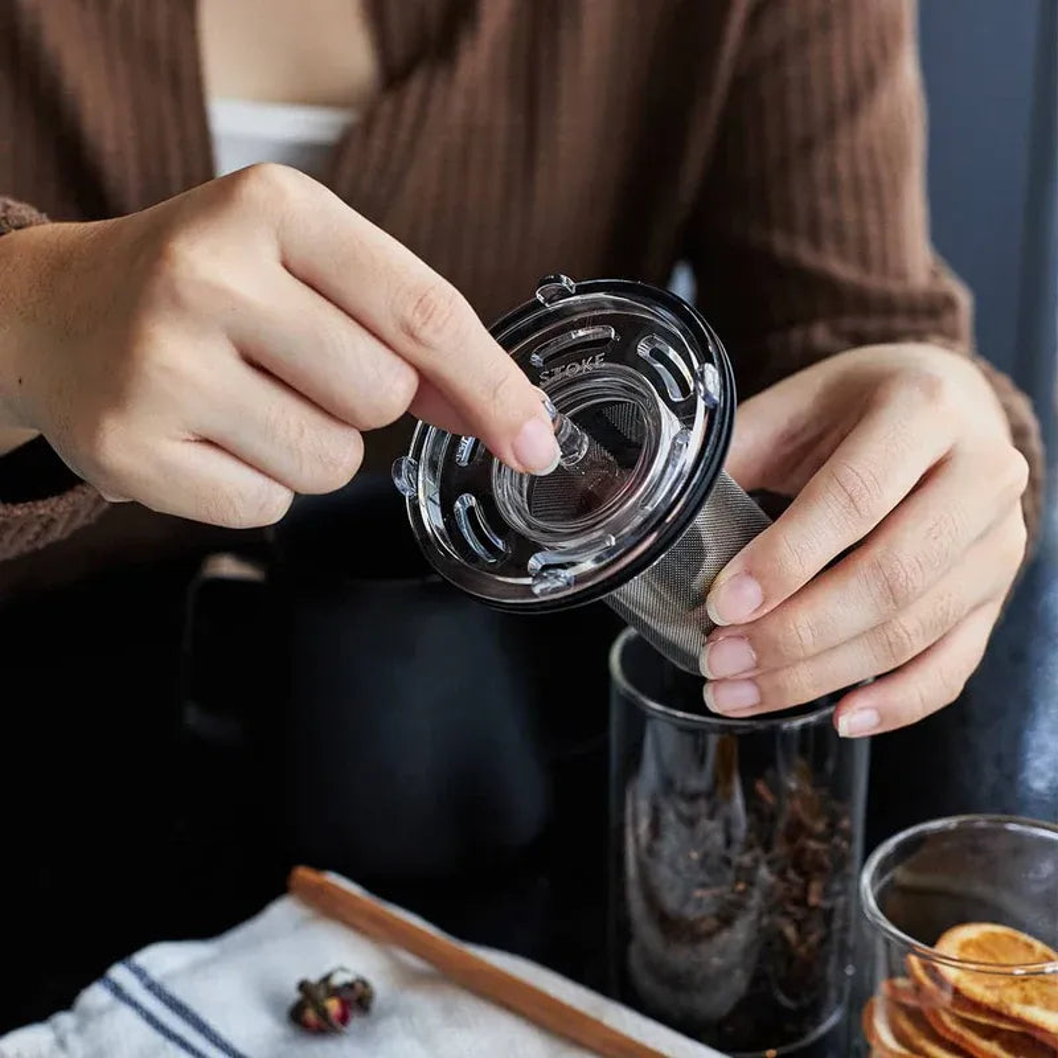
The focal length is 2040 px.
From this vantage point, how far off is the dried orange slice seen at (x=952, y=999)? I need it in cm. 51.2 centimeters
